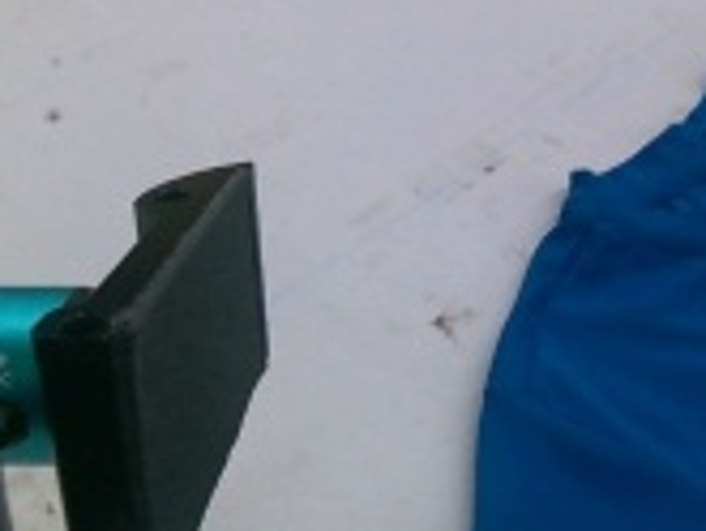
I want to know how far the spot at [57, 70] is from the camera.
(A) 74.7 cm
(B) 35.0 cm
B

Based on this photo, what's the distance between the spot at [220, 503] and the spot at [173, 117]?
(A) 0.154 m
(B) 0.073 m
A

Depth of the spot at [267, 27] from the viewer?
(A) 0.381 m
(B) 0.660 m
A

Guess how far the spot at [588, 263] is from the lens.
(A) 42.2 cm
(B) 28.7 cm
B

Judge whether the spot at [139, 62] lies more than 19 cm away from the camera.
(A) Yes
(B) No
A

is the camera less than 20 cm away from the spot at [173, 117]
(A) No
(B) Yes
A

